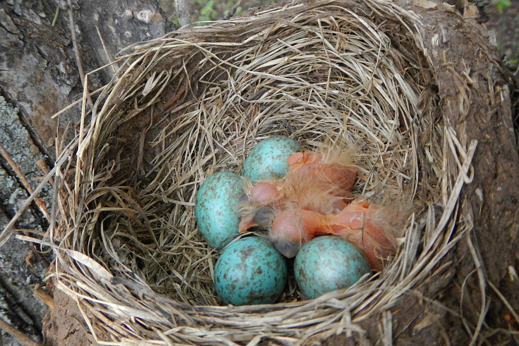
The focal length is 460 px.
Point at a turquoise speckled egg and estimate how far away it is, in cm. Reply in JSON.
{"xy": [328, 265], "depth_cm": 15.9}
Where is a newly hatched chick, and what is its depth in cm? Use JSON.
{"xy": [344, 226], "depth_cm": 17.6}
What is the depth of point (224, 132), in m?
0.227
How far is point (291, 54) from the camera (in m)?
0.225
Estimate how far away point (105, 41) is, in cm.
21.3
